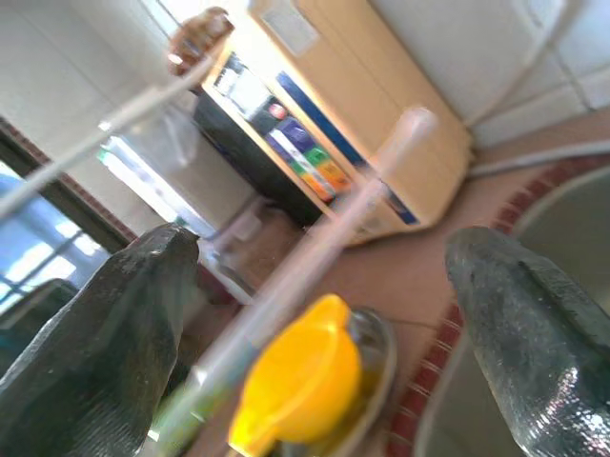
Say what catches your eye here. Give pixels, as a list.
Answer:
- sticks [381,171]

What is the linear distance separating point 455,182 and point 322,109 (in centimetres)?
16.6

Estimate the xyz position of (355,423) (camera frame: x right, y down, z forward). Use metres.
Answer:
(0.035, 0.142, 0.267)

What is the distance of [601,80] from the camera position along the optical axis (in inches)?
13.73

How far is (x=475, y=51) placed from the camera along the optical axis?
15.72 inches

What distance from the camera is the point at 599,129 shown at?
0.344 metres

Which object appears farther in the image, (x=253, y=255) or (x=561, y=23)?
(x=253, y=255)

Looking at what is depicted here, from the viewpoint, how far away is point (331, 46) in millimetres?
362

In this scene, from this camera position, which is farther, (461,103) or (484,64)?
(461,103)

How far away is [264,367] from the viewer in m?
0.356

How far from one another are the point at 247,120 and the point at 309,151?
0.087 m

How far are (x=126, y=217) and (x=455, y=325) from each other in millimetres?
850

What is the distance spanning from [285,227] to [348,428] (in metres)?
0.314

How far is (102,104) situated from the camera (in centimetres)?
94.7

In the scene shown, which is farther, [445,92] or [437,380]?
[445,92]

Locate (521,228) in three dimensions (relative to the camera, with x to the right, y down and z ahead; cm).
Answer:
(19.8, 0.5, 34.6)

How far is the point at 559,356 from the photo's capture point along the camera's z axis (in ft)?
0.202

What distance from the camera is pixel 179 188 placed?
0.530 metres
